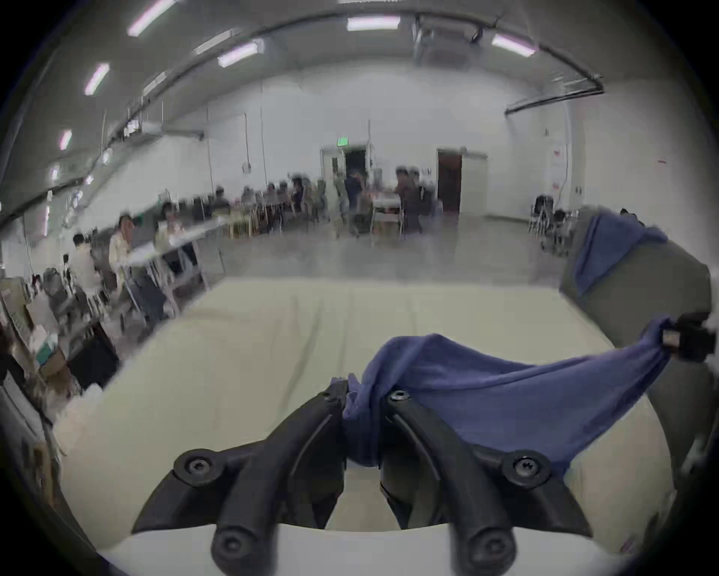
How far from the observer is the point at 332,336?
2.182ft

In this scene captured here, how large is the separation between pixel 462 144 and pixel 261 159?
642.8 centimetres

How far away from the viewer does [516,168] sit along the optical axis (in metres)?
4.996

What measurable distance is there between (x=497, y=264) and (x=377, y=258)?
1.746 metres

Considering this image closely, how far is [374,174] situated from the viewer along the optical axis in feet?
19.268

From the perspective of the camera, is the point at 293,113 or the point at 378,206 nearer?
the point at 378,206

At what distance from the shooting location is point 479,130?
4698 mm

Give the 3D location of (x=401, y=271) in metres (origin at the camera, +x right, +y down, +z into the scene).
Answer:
(0.475, -0.197, 2.422)

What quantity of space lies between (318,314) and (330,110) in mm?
6942

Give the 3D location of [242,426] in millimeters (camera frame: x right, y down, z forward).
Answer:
(-267, 314, 371)

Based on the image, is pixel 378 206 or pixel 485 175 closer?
pixel 378 206

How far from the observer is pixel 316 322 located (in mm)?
734

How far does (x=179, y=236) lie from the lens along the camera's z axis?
121.7cm

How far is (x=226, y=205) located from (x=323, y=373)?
502.6 centimetres

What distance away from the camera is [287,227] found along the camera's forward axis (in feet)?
14.497

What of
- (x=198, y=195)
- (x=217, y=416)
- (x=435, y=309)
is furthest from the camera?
(x=198, y=195)

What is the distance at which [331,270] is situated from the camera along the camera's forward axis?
247.0cm

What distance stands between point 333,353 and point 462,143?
714.5 centimetres

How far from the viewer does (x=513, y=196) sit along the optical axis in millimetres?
5495

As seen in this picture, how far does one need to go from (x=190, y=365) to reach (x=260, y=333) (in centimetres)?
27.5

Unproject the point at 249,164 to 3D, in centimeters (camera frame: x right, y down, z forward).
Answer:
(-377.0, -424.5, 586.7)

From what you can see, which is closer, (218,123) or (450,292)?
(450,292)

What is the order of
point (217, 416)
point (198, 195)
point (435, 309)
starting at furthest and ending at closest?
1. point (198, 195)
2. point (435, 309)
3. point (217, 416)
